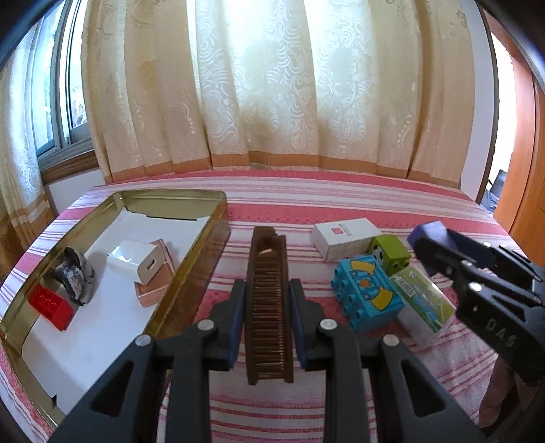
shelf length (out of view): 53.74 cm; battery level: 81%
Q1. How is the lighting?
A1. Bright daylight

Q2. I want to know how far the point at (357, 317) is from the camera. Measure in inches. Round it. Just the number.
A2. 5

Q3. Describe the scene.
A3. A surface covered with a striped red and white cloth holds a tan-rimmed container with a white inside and several small items in it. More small coloured objects lie to the right, and black gripper parts reach in from the bottom and the right. Pale patterned curtains hang behind.

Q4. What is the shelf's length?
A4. 53.74 cm

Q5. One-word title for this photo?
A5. Sorting

